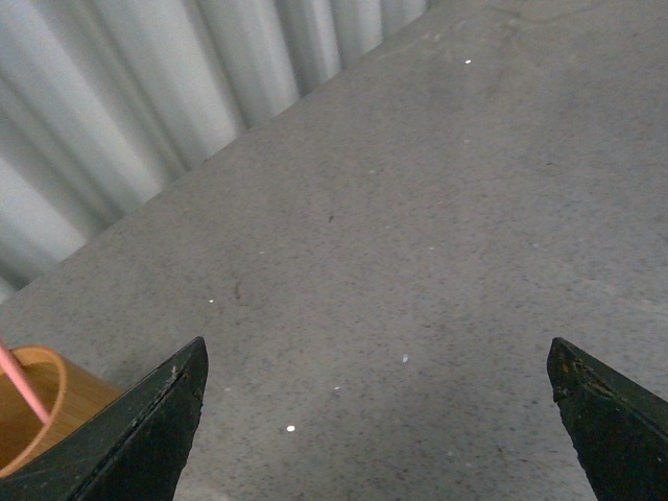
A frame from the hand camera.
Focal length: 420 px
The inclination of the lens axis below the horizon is 49 deg.
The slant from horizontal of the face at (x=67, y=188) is 88 deg.
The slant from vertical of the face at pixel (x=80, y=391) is 0 deg.
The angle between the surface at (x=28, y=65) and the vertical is 2 deg.
